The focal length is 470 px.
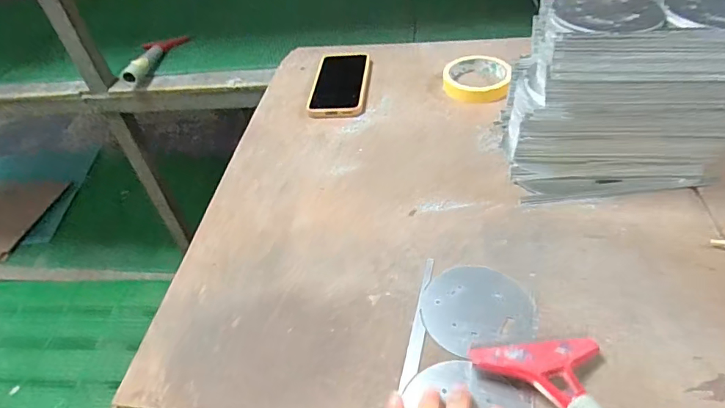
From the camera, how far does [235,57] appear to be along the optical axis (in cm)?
106.5

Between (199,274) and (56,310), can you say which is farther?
(56,310)

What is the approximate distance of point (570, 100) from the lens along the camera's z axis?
44.6 cm

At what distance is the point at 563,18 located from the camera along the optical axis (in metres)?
0.430

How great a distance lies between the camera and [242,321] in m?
0.436

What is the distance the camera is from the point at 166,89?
0.878 metres

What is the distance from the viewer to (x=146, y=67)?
89.7cm

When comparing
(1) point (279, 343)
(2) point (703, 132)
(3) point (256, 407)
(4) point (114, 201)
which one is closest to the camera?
(3) point (256, 407)

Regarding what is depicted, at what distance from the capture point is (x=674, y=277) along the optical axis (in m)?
0.423

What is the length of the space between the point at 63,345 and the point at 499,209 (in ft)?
4.056

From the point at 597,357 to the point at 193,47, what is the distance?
969mm

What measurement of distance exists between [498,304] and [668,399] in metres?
0.139

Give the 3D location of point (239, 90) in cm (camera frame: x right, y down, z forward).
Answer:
(-22.3, -20.5, 85.8)

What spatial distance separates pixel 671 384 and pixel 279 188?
422 mm

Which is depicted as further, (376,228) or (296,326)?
(376,228)

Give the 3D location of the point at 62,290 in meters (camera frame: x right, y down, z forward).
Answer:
(-0.838, 0.243, 1.325)

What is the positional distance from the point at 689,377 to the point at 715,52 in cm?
26.4

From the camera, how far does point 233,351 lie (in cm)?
41.4

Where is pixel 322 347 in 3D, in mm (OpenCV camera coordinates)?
(-34, 123, 407)

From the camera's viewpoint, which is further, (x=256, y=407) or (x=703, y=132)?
(x=703, y=132)

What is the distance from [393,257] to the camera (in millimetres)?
470

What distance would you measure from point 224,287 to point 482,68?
478 millimetres

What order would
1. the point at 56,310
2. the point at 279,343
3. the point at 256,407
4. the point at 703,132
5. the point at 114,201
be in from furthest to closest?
the point at 114,201 → the point at 56,310 → the point at 703,132 → the point at 279,343 → the point at 256,407
